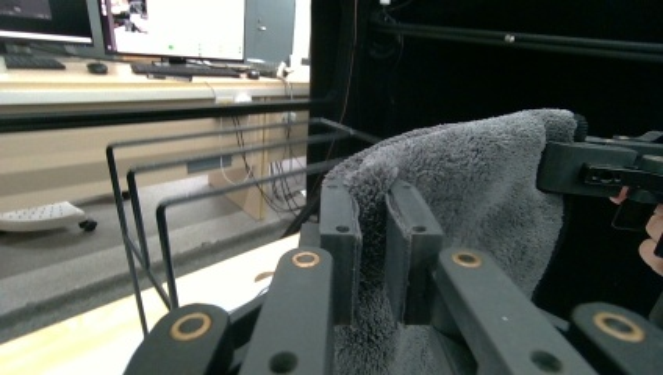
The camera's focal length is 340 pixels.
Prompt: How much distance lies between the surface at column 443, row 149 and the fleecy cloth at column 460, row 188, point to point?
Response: 0.020 m.

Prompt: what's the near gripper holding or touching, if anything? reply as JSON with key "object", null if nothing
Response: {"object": "grey fuzzy cloth"}

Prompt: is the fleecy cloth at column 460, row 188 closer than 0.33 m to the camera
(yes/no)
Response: Yes.

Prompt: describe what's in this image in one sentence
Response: A dark gripper in the foreground is at a fuzzy grey cloth that another dark gripper holds on the right, next to a black wire rack on a light wooden surface, with desks and monitors in the background.

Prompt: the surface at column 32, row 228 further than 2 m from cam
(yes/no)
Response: No.

